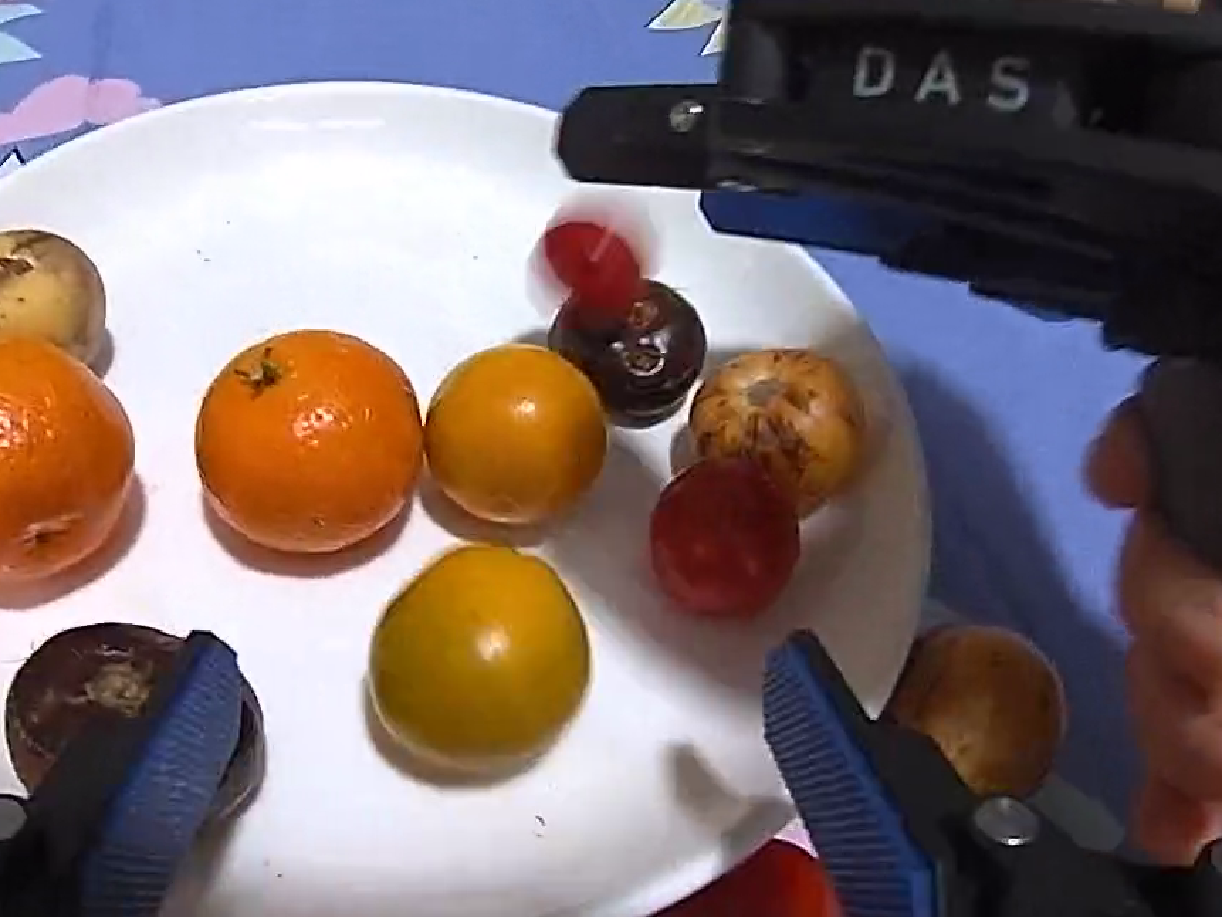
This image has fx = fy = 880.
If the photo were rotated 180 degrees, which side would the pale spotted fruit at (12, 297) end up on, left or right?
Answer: Right
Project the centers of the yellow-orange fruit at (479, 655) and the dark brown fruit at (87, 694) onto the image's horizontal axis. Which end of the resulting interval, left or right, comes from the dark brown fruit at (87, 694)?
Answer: Left
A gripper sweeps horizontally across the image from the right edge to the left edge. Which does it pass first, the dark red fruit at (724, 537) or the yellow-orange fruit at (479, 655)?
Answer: The dark red fruit
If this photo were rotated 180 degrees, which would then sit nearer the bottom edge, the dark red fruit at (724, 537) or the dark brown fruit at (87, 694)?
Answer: The dark red fruit
